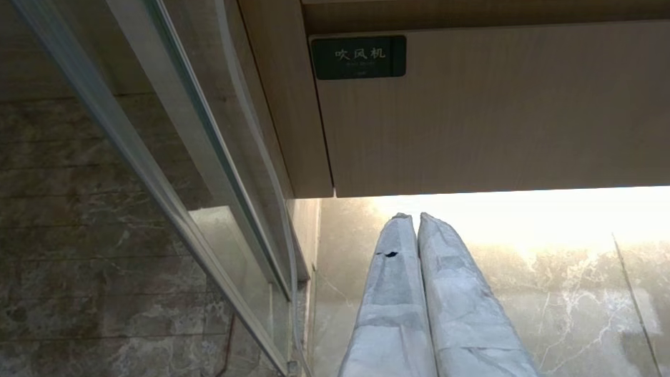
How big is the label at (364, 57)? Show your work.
Physical size ≈ 9.4 cm
Endpoints: (312, 59), (406, 56)
Size in the image = √((406 − 312)² + (59 − 56)²) = 94 px
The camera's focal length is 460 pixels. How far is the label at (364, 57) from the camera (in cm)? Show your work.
Distance = focal length × physical size / size in the image = 460 × 9.4 / 94 = 46.0 cm
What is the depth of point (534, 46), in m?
0.455
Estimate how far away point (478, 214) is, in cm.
78.1
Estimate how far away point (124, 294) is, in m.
0.730
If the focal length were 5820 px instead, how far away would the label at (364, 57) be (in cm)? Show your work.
Distance = focal length × physical size / size in the image = 5820 × 9.4 / 94 = 582.0 cm
